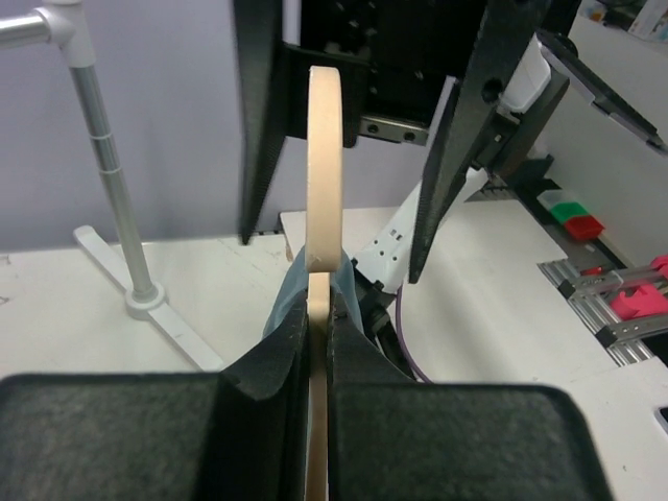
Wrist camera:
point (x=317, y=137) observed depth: 100 millimetres.
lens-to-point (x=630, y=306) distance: 797 millimetres.
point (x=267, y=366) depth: 82 millimetres.
